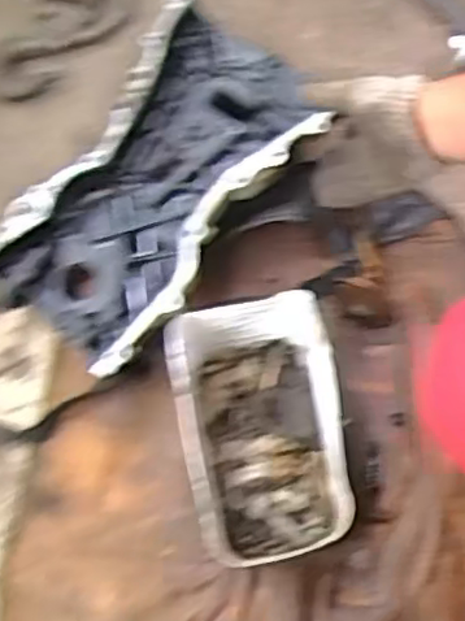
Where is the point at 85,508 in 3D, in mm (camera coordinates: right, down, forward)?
(-131, 178, 725)

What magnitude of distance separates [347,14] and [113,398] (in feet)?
1.709

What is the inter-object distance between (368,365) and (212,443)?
0.164 metres

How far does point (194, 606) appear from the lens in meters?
0.683

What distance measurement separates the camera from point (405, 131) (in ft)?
2.040

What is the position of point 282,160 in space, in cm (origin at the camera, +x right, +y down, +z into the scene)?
(4.7, -14.1, 74.8)

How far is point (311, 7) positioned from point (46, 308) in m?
0.474

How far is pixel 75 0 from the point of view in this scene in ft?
3.082

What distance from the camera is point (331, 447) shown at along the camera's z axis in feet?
2.093

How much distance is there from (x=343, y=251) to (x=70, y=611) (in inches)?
16.22

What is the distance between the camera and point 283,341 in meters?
0.761

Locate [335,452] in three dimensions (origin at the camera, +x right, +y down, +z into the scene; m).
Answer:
(0.083, 0.115, 0.636)

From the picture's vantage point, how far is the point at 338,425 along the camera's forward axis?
25.25 inches

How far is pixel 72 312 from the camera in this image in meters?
0.757

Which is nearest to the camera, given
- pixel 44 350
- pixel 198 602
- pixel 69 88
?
pixel 198 602

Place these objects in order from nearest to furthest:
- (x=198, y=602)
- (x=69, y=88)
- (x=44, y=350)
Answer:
(x=198, y=602)
(x=44, y=350)
(x=69, y=88)

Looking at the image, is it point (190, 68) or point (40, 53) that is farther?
point (40, 53)

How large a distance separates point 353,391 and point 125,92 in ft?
1.245

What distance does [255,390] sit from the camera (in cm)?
75.0

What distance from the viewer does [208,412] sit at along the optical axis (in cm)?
74.9

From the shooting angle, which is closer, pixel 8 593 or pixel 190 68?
pixel 8 593

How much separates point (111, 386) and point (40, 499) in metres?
0.118

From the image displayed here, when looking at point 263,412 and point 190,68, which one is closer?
point 263,412
